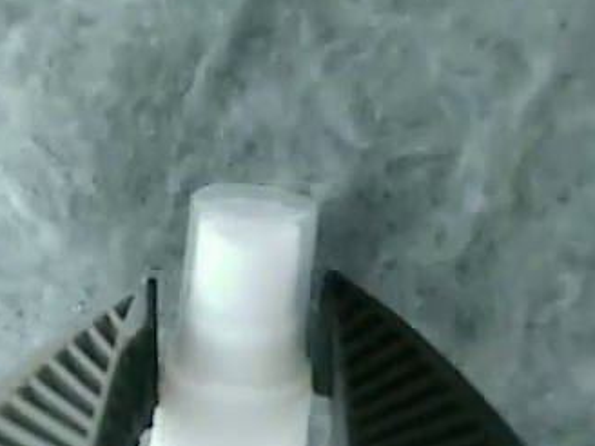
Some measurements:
| 3D distance between the spot at (487, 176) and the spot at (242, 417) | 51 mm. |
| 3D distance between the spot at (231, 167) and the spot at (405, 318) | 36 mm. |
| 3D distance between the spot at (492, 113) and the spot at (278, 229) | 37 mm. |
| depth at the spot at (487, 176) | 124 mm. |
| camera-to-spot at (231, 167) distance | 123 mm. |
